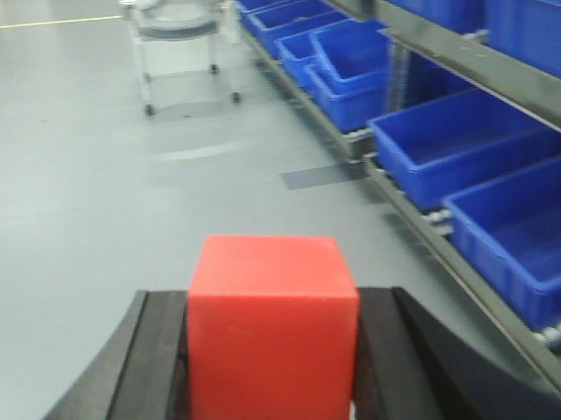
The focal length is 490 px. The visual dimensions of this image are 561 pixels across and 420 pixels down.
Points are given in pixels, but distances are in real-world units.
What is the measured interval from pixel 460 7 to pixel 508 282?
0.608 meters

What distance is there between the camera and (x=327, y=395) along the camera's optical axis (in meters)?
0.106

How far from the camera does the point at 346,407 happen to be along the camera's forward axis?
0.354 feet

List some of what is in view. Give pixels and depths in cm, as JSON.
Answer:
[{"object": "red block", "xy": [271, 336], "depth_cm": 10.1}]

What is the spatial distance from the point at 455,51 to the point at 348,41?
3.235ft

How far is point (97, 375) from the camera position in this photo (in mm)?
86

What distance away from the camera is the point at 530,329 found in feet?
3.460

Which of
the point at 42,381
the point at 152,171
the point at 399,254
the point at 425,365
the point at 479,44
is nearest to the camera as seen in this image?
the point at 425,365

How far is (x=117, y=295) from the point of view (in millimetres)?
1600

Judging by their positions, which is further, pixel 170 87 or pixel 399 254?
pixel 170 87

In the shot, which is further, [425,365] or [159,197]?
[159,197]

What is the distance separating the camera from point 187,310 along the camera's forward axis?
9.9 centimetres

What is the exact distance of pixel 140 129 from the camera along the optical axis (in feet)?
8.071

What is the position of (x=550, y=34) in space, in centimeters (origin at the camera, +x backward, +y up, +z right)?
(-85.8, 30.2, 46.1)

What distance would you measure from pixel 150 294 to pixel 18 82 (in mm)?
3443

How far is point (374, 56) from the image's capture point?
2016mm

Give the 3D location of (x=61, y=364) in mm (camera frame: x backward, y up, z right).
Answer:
(-1395, -429, -609)

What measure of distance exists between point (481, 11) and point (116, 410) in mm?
1215
